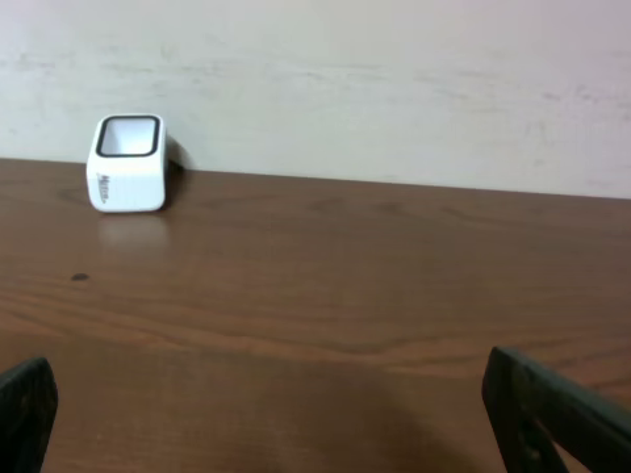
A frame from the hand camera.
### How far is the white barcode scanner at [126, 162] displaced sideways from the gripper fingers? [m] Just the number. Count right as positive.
-0.15

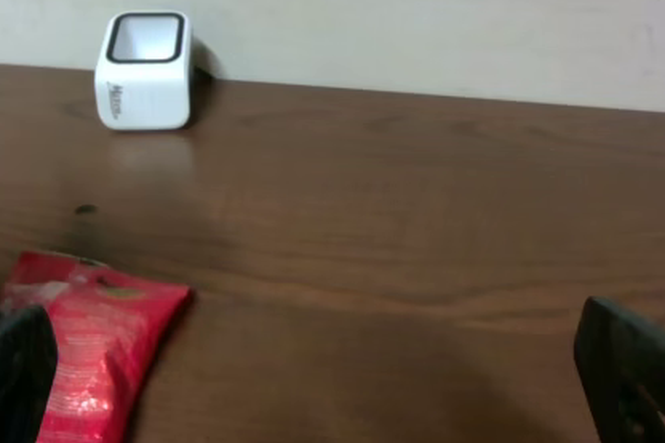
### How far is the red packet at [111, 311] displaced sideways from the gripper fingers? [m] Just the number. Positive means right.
-0.10

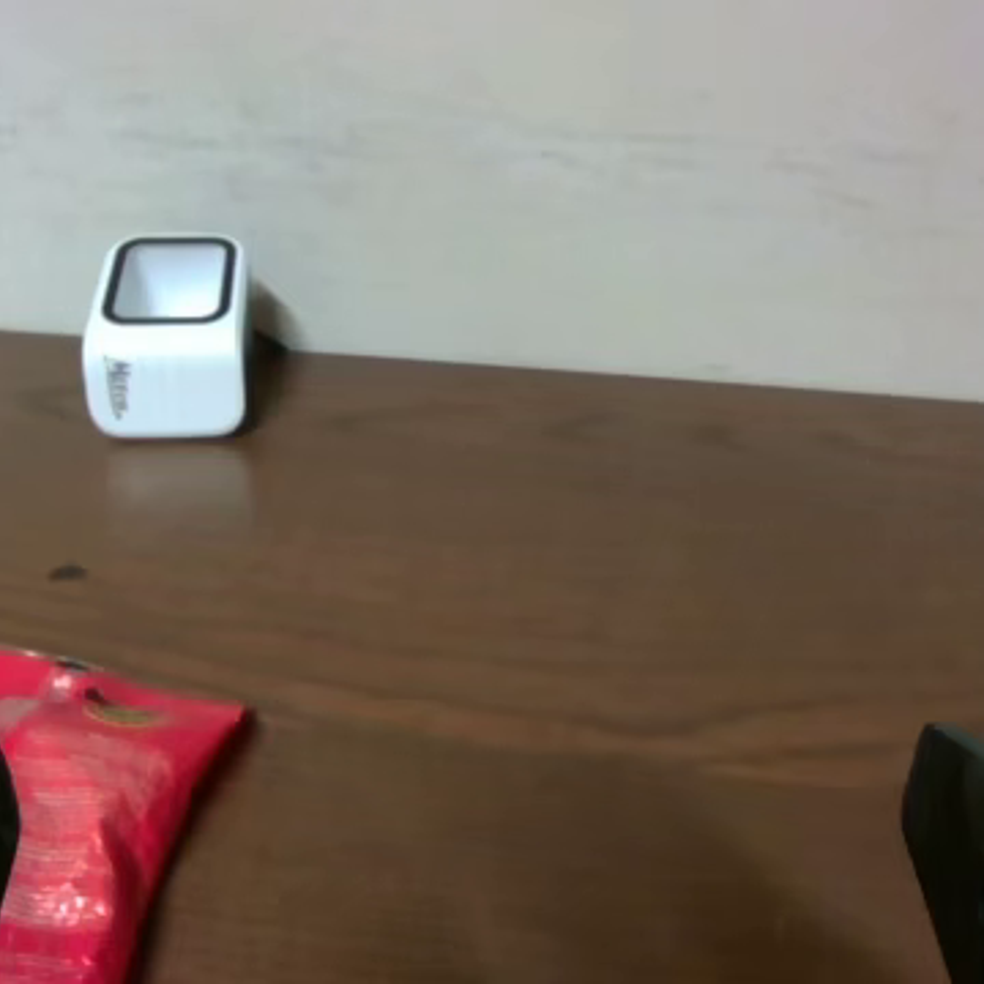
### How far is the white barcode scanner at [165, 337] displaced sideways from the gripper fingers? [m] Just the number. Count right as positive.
-0.15

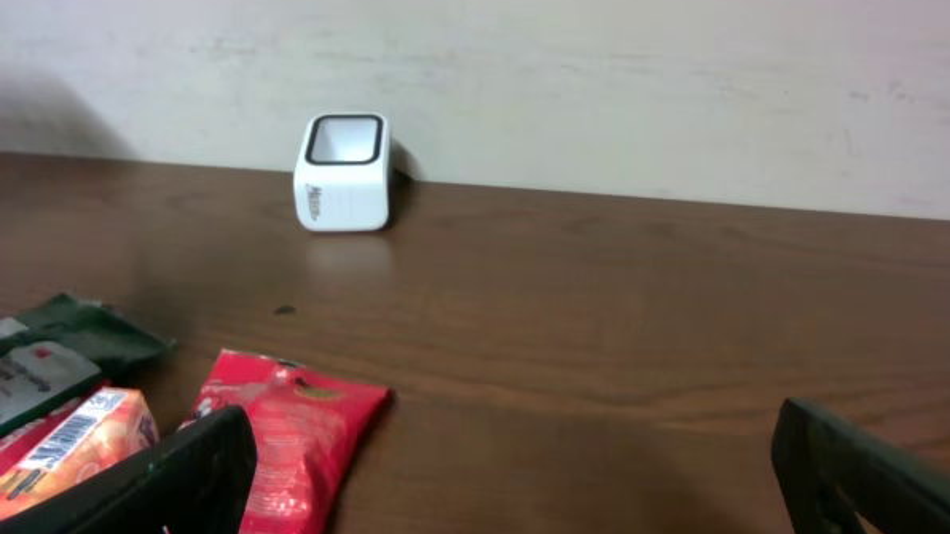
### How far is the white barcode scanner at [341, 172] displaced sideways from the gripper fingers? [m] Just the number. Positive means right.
-0.15

